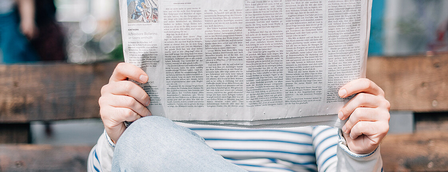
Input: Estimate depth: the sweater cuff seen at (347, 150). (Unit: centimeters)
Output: 69.0 centimeters
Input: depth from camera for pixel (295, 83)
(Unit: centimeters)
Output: 69.0 centimeters
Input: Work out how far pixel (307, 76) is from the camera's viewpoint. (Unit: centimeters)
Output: 68.8 centimeters
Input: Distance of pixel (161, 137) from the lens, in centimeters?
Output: 62.5 centimeters
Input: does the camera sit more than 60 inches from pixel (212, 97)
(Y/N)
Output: N
